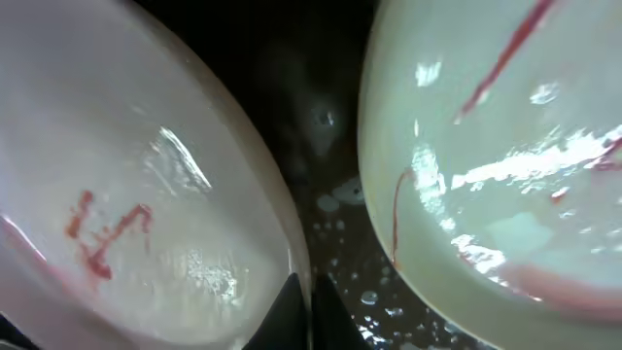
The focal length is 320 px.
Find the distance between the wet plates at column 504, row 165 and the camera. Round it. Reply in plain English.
Seen from the camera, the wet plates at column 504, row 165 lie at a depth of 10 centimetres.

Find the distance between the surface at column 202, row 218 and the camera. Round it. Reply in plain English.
Seen from the camera, the surface at column 202, row 218 lies at a depth of 11 centimetres.

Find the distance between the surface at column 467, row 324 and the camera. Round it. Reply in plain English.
Seen from the camera, the surface at column 467, row 324 lies at a depth of 12 centimetres.

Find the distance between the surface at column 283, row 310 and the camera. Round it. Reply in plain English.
Seen from the camera, the surface at column 283, row 310 lies at a depth of 7 centimetres.

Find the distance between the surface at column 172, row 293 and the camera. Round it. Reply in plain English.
Seen from the camera, the surface at column 172, row 293 lies at a depth of 12 centimetres.

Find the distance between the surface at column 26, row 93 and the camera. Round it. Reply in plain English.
Seen from the camera, the surface at column 26, row 93 lies at a depth of 11 centimetres.

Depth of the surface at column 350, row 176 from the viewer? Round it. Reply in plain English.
The depth at the surface at column 350, row 176 is 11 centimetres.

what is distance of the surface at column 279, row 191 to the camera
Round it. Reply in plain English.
The surface at column 279, row 191 has a depth from the camera of 10 centimetres.

